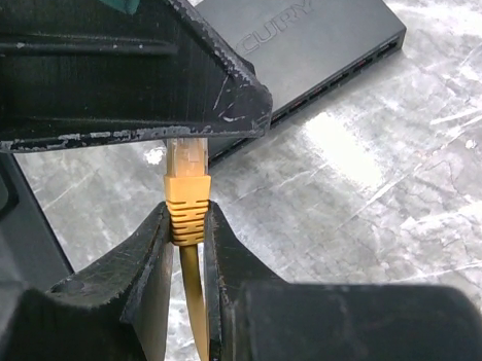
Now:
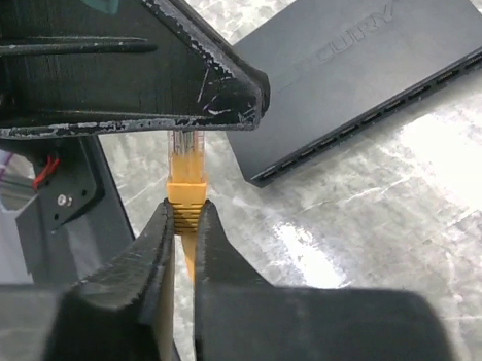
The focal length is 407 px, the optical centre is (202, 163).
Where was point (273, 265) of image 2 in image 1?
hidden
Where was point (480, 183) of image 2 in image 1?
[395, 160]
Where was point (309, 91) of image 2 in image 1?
hidden
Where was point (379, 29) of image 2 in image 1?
[300, 19]
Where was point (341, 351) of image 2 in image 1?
on the gripper
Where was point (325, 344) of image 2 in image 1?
on the gripper
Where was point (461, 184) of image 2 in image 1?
[380, 162]
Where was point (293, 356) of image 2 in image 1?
on the gripper
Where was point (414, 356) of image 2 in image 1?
on the gripper
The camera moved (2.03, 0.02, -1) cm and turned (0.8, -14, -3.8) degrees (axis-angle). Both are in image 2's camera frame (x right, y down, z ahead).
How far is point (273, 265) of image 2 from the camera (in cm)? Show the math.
Match in image 1: hidden, so can't triangulate
Estimated depth ≈ 26.4 cm
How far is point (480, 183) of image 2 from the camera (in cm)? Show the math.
Match in image 1: (395, 160)
Lens distortion: small
Corrected for the turn = (395, 160) rotated by (-0.8, 14, 3.8) degrees = (535, 184)
Disparity in x = 535 - 480 = 55 px
Pixels from centre = 535 - 202 = 333 px
Depth = (focal length × move right - pixels from centre × move ahead) / disparity = (407 × 2.03 - 333 × (-1)) / 55 = (826.21 - (-333)) / 55 = 1159.21 / 55 = 21.1 cm
